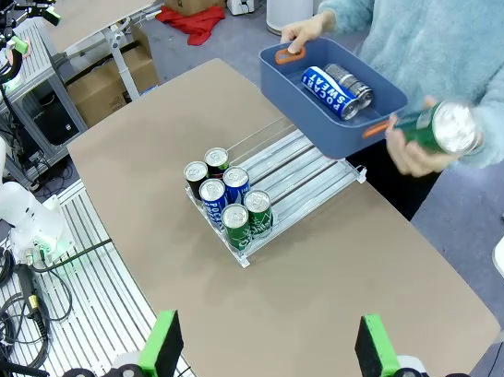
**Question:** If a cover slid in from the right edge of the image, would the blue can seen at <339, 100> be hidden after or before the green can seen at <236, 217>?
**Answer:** before

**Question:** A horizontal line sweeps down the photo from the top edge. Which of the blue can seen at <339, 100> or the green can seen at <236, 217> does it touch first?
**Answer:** the blue can

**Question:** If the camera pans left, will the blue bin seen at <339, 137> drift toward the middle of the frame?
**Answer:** no

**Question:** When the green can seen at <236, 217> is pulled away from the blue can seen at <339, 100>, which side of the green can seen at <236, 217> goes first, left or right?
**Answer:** left

